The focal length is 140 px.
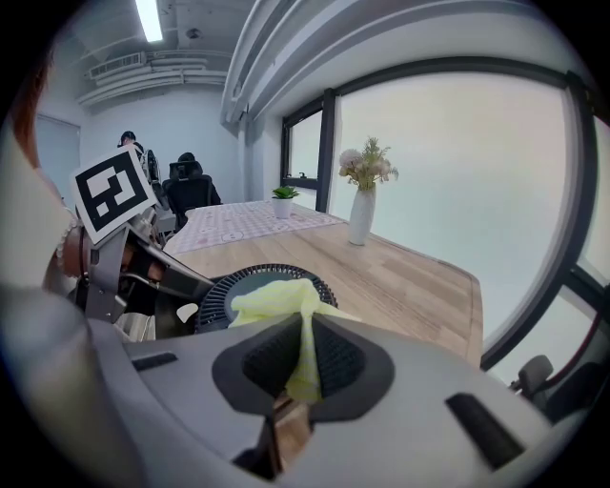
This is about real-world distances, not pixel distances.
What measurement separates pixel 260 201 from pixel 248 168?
1.657 meters

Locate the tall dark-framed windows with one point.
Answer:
(457, 191)

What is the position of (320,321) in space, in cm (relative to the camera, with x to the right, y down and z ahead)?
(1.0, 5.5, 9.4)

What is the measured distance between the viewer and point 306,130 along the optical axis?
56.59 inches

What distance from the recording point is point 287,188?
660 millimetres

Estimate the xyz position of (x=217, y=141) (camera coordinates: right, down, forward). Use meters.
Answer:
(-1.590, -1.821, 1.996)

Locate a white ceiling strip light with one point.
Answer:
(151, 19)

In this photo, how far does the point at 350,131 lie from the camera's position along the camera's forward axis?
99.6 centimetres

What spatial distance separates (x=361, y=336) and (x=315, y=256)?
31.9cm

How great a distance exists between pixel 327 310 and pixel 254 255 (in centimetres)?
30.2

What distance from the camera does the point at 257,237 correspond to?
481mm

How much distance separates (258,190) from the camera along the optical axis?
2117 mm

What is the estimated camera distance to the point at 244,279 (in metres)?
0.158

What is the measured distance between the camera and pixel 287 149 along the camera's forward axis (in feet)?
5.964

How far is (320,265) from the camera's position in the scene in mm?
349

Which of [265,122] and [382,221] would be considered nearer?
[382,221]

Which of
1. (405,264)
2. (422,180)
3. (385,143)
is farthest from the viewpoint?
(385,143)

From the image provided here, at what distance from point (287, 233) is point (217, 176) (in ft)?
8.442

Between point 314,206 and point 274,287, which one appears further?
point 314,206
